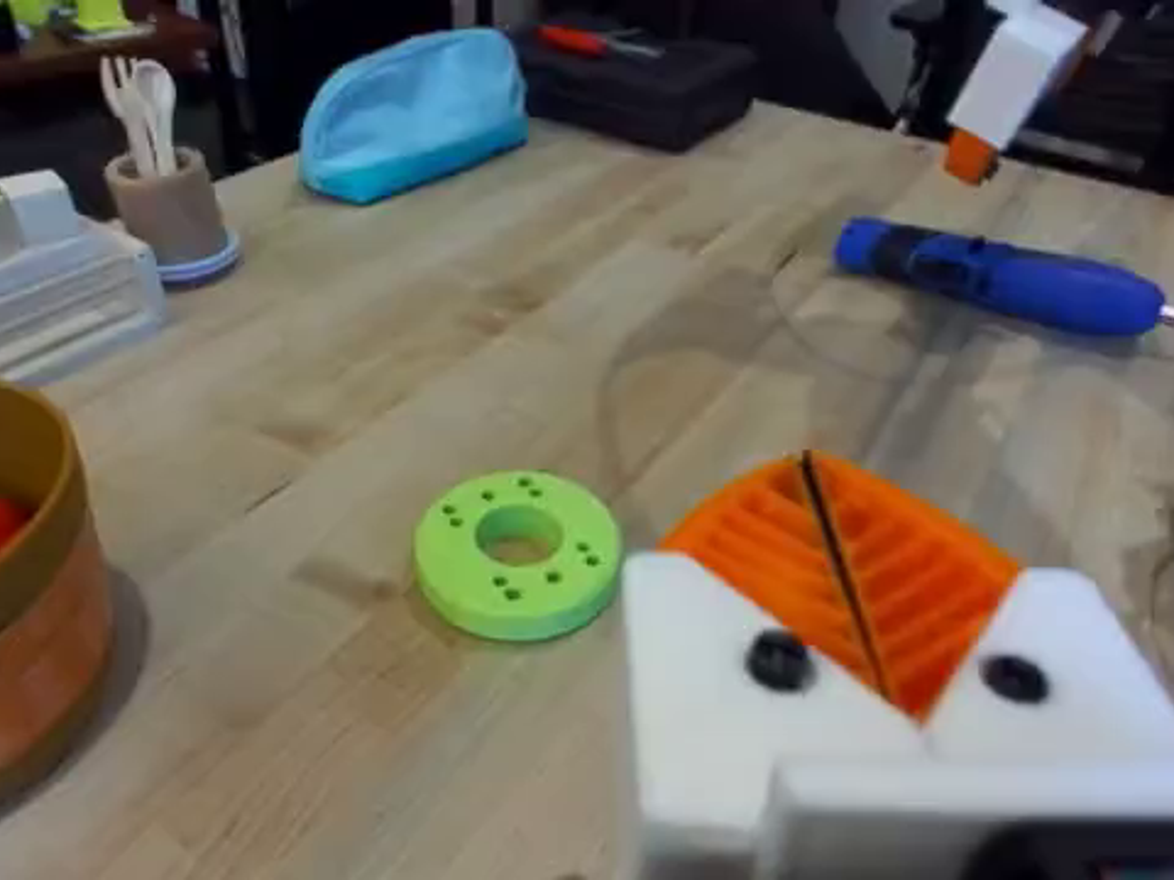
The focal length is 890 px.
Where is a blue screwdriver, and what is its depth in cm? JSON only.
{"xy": [1079, 294], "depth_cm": 56.3}
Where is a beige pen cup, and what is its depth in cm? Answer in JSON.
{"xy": [172, 216], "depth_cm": 54.7}
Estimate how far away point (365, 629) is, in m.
0.361
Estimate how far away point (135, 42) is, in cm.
134.2
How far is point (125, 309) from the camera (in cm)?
51.4
